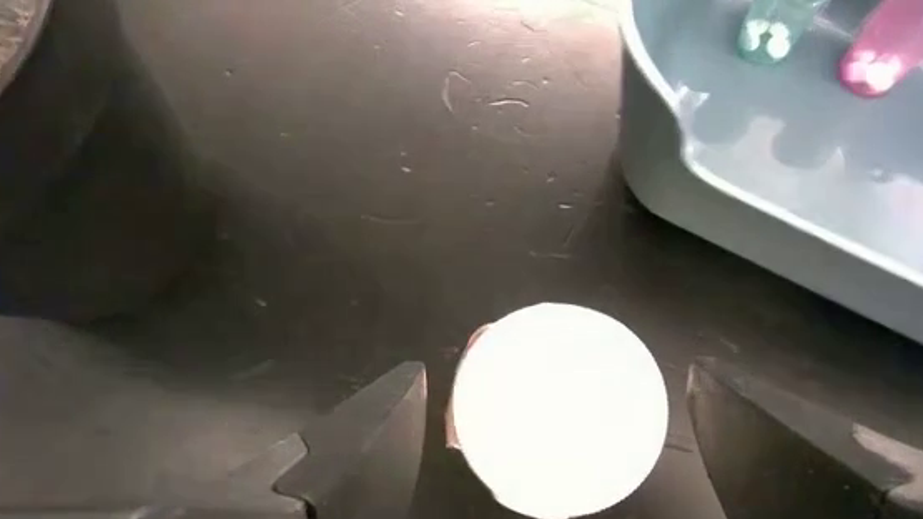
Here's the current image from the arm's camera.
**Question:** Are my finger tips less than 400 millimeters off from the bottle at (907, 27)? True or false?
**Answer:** True

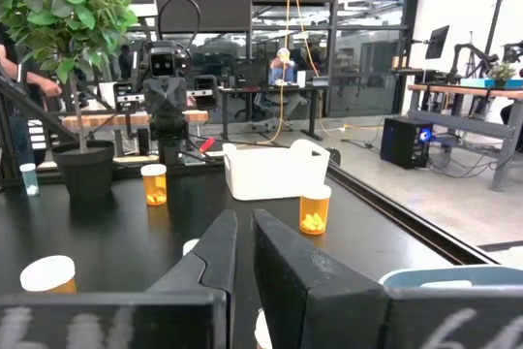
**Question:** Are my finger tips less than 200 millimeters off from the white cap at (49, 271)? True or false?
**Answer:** False

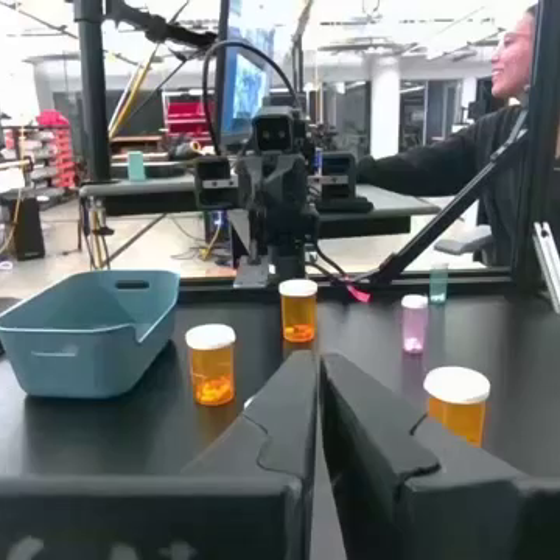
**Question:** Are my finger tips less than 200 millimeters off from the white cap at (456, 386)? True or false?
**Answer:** False

